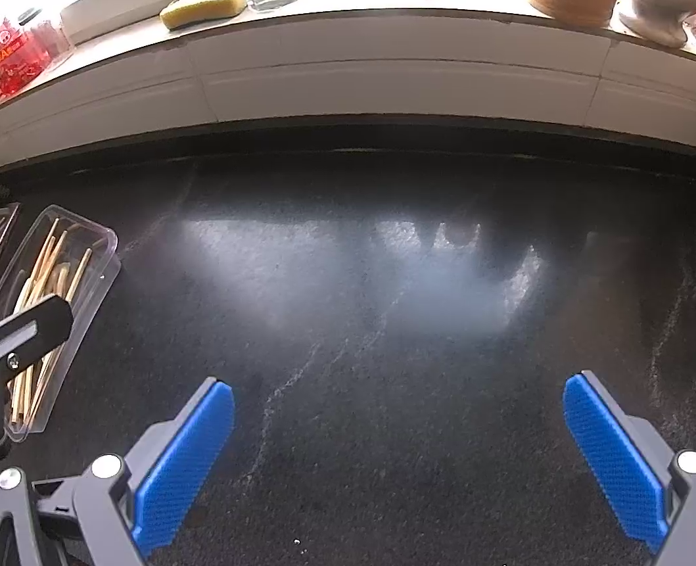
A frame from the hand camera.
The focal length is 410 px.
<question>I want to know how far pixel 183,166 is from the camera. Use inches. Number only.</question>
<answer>19.6</answer>
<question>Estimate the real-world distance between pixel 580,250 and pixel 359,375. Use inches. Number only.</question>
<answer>9.9</answer>
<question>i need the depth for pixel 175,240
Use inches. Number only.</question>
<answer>17.3</answer>
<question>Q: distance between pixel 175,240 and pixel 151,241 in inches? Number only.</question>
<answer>1.4</answer>
